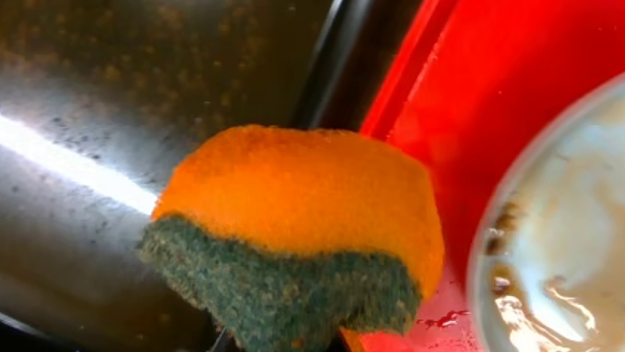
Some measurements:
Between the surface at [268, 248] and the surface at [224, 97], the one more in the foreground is the surface at [268, 248].
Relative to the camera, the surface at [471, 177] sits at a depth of 0.206 metres.
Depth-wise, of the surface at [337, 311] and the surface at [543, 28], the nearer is the surface at [337, 311].
